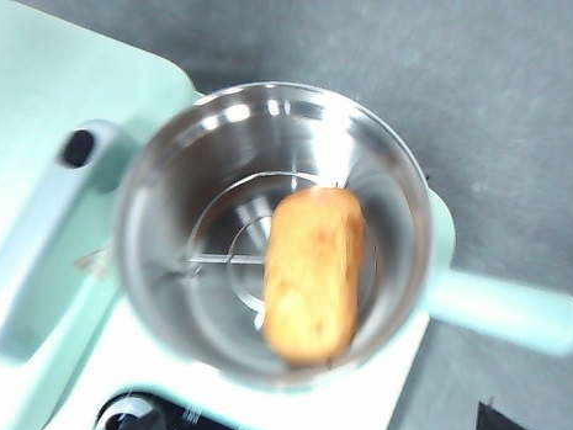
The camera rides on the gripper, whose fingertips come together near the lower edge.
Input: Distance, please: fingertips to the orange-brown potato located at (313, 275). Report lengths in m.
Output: 0.147 m.
